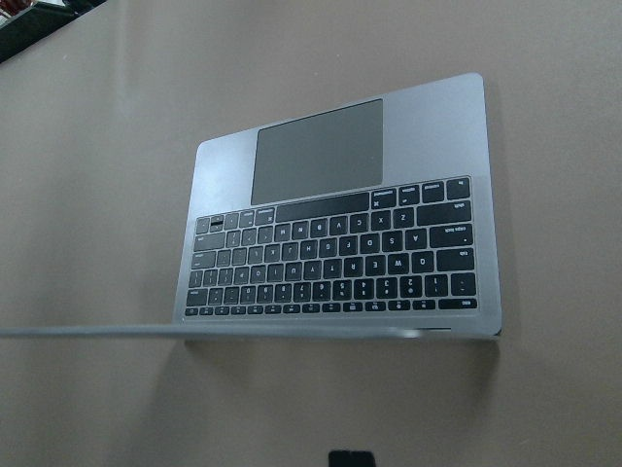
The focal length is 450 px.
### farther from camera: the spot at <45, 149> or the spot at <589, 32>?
The farther one is the spot at <45, 149>.

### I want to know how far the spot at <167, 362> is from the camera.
About 0.447 m from the camera.

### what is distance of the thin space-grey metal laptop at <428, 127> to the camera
The depth is 0.373 m.

